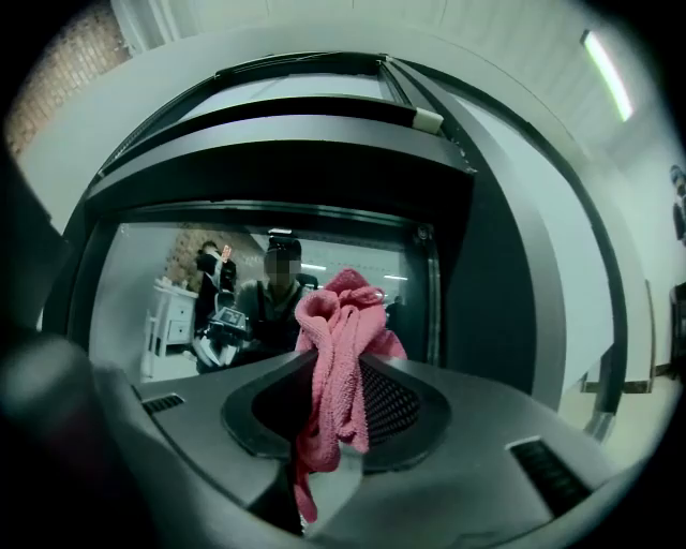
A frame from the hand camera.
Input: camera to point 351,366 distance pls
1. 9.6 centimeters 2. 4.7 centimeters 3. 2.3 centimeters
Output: 1.
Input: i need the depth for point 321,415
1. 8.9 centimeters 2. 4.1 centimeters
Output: 1.
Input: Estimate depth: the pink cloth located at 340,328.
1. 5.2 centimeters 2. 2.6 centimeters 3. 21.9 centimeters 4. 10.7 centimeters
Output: 4.
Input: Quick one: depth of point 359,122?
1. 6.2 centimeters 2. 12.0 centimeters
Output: 2.
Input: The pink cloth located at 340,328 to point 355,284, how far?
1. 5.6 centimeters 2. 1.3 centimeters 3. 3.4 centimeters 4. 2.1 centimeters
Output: 3.
